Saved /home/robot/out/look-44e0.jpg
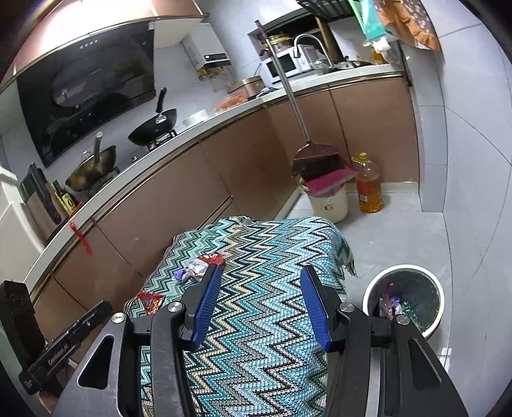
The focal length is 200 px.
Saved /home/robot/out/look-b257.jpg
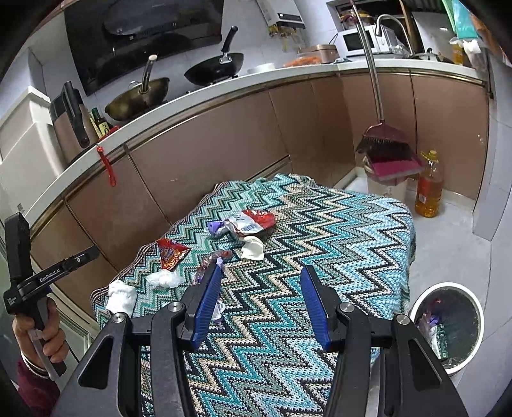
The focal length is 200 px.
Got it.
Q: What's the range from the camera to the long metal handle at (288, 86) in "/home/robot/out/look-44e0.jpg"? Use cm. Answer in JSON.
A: {"answer_cm": 79.4}
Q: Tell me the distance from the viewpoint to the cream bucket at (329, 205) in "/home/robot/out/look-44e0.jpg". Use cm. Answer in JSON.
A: {"answer_cm": 104.0}
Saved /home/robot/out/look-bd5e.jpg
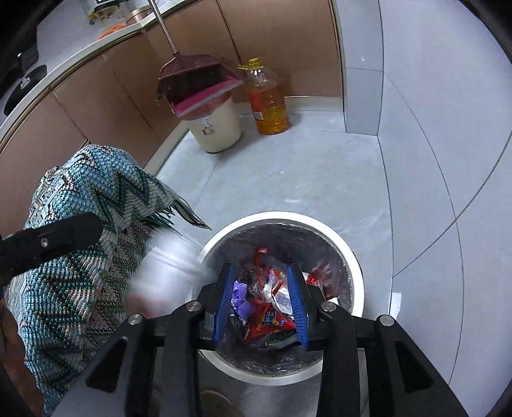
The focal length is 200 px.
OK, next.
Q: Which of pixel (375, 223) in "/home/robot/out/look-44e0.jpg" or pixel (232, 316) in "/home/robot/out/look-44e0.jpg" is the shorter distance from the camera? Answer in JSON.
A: {"answer": "pixel (232, 316) in \"/home/robot/out/look-44e0.jpg\""}
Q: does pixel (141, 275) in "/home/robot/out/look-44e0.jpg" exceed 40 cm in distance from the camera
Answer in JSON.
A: {"answer": true}
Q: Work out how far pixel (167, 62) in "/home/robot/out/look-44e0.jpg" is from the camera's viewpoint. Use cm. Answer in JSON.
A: {"answer_cm": 108.5}
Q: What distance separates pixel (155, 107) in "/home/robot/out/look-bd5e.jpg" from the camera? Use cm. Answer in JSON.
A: {"answer_cm": 81.4}
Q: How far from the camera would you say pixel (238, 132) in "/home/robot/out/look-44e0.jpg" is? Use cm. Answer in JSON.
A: {"answer_cm": 99.9}
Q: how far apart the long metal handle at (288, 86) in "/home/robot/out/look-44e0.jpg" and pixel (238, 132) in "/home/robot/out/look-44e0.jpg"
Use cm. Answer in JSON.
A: {"answer_cm": 36.8}
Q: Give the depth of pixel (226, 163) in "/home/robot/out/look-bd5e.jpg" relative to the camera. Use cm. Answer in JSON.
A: {"answer_cm": 80.4}
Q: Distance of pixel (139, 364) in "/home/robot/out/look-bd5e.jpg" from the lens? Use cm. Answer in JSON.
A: {"answer_cm": 4.4}
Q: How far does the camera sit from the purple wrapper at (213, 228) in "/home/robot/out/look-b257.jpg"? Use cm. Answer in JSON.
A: {"answer_cm": 42.7}
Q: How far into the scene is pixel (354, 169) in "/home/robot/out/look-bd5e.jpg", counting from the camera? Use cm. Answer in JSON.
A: {"answer_cm": 62.6}
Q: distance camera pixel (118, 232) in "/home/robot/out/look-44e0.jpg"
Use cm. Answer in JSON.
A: {"answer_cm": 56.4}
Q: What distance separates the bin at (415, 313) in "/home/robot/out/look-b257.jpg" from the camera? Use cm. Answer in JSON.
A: {"answer_cm": 31.8}
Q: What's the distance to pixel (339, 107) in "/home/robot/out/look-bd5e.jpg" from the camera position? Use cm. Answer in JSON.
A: {"answer_cm": 80.2}
